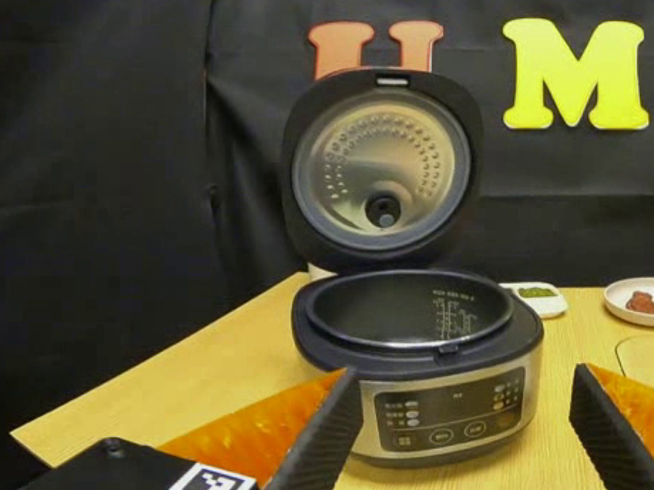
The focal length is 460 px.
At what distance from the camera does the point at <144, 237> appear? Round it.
96cm

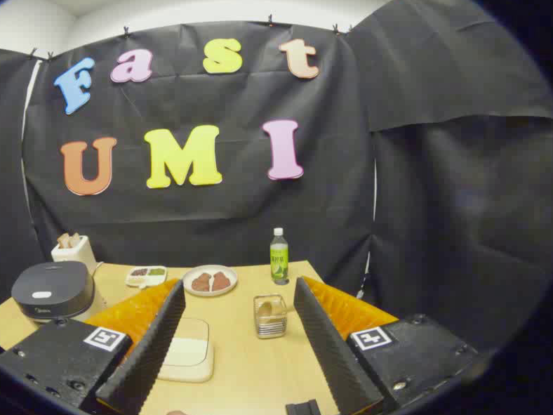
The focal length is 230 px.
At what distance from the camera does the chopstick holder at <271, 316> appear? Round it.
46cm

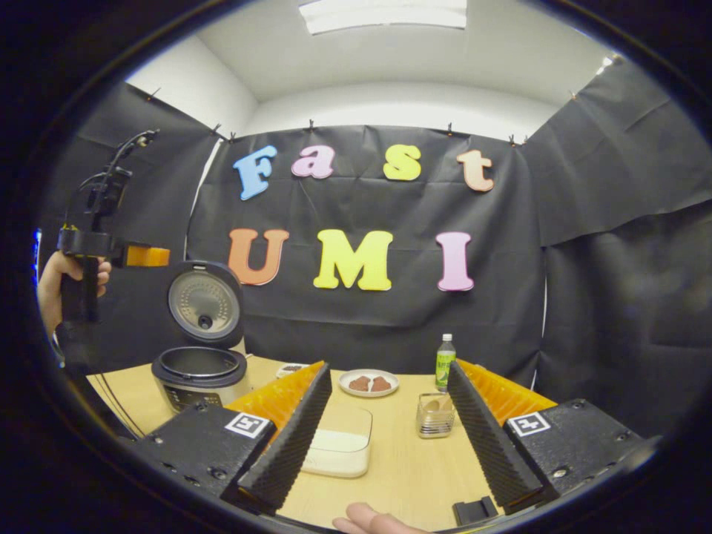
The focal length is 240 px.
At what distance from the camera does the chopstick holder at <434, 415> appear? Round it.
38cm

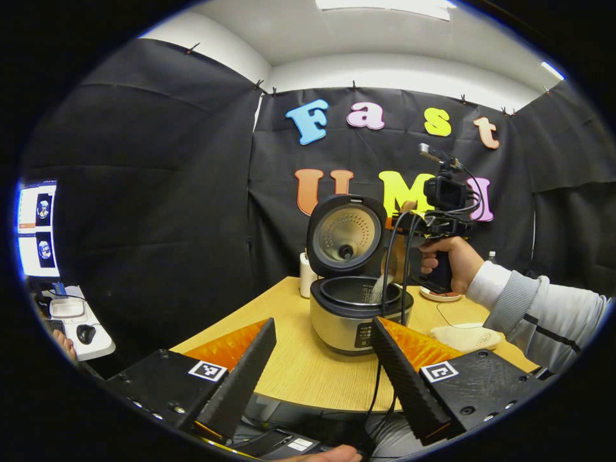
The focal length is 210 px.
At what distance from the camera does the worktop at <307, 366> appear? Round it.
33cm

